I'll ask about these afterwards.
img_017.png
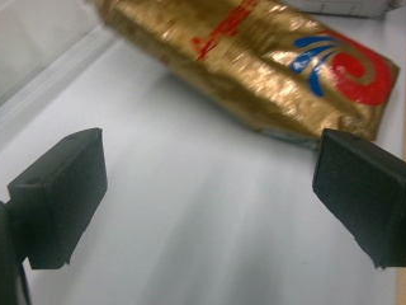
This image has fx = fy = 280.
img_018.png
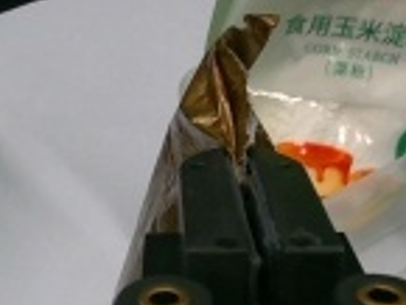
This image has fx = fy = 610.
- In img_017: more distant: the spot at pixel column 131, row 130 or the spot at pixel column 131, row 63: The spot at pixel column 131, row 63.
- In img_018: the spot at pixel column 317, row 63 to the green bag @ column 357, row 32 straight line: 0.9 inches.
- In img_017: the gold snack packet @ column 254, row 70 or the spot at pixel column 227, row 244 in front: The spot at pixel column 227, row 244.
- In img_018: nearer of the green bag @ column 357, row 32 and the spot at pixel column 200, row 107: The spot at pixel column 200, row 107.
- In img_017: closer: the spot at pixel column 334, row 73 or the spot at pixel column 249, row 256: The spot at pixel column 249, row 256.
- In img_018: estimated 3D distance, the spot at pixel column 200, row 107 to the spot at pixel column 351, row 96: 7.6 inches.
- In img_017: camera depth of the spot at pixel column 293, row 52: 6.2 inches.
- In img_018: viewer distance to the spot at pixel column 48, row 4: 21.5 inches.
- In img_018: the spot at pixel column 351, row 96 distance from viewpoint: 11.9 inches.
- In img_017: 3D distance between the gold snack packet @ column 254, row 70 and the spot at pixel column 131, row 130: 3.2 inches.
